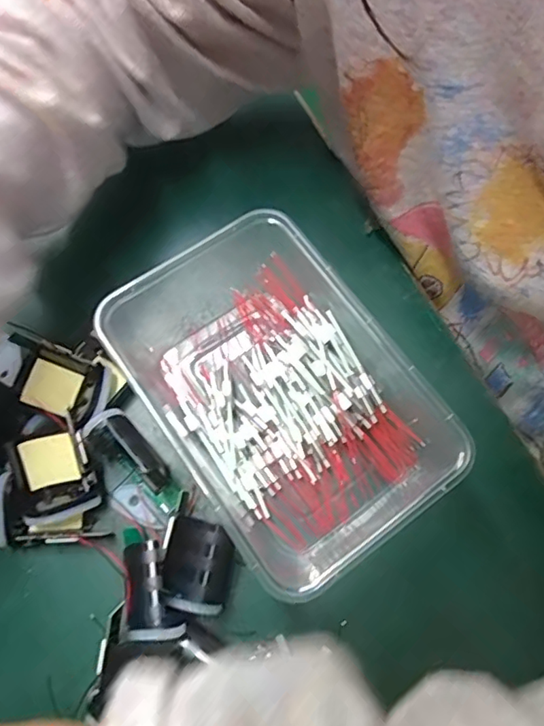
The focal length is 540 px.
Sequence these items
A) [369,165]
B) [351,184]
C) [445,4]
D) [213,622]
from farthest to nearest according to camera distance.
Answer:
[351,184]
[369,165]
[213,622]
[445,4]

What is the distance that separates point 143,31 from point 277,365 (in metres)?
0.18

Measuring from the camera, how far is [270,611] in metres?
0.26

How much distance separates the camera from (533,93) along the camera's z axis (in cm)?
19.8

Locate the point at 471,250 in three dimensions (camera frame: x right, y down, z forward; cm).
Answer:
(9.7, -5.4, 25.9)

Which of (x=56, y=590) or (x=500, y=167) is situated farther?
(x=56, y=590)

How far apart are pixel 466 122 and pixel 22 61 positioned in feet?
0.63

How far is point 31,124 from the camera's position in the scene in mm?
243

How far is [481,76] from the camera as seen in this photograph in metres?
0.22

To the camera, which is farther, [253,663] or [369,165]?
[369,165]

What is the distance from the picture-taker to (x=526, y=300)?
240 mm

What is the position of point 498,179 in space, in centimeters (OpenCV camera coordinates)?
(10.1, -8.1, 23.8)

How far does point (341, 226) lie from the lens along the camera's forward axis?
1.142 ft

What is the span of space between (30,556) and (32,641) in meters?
0.04

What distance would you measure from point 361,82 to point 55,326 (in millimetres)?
205

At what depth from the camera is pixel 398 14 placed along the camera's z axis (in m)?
0.23

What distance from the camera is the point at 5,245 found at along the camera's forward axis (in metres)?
0.24

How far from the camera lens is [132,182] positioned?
33.6 centimetres

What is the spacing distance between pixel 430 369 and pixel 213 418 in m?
0.13

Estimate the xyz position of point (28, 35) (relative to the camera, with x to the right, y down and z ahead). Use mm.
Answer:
(-106, -143, 245)

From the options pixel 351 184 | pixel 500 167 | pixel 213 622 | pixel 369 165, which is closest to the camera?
pixel 500 167

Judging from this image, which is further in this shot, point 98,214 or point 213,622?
point 98,214

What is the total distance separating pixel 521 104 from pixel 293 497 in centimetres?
20.5
